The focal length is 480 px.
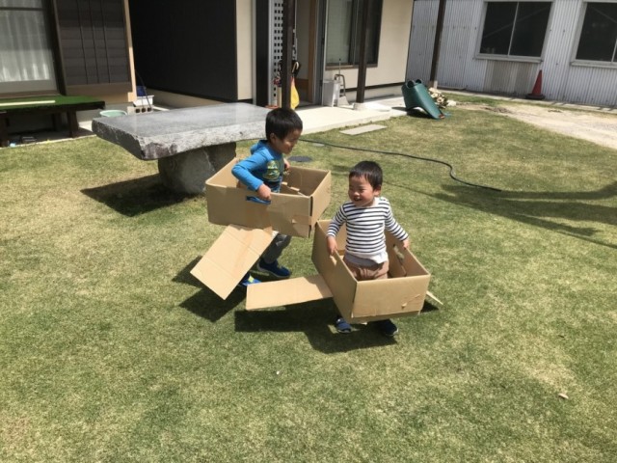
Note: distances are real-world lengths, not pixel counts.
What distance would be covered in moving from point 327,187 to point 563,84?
618 inches

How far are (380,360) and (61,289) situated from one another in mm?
2493

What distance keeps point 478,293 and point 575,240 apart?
1849 millimetres

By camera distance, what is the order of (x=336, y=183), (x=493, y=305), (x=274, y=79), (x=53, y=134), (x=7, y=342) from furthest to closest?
(x=274, y=79) → (x=53, y=134) → (x=336, y=183) → (x=493, y=305) → (x=7, y=342)

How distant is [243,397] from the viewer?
2740 millimetres

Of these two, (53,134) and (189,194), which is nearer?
(189,194)

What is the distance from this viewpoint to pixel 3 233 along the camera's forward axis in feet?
15.1

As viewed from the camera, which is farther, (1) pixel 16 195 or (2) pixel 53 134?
(2) pixel 53 134

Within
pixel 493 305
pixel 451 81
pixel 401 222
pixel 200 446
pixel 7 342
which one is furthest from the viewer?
pixel 451 81

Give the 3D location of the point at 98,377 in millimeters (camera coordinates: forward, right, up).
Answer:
(2850, -1243, -866)

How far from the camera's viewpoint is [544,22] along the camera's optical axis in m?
16.2

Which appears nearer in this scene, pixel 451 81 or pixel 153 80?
pixel 153 80

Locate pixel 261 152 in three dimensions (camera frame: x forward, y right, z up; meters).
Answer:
(3.52, -0.34, 0.58)

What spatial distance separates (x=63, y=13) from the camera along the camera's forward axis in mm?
8031

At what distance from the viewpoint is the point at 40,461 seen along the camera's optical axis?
2.30 m

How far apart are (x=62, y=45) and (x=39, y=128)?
1475 millimetres

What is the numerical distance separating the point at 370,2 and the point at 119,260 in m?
10.4

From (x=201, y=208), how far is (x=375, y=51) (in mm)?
9885

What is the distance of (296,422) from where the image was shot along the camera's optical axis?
2.60m

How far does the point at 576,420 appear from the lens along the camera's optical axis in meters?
2.70

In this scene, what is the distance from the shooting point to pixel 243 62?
9.92 m

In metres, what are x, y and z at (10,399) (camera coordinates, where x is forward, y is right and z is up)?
(2.66, -1.65, -0.93)

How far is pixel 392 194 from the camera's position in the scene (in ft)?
20.2
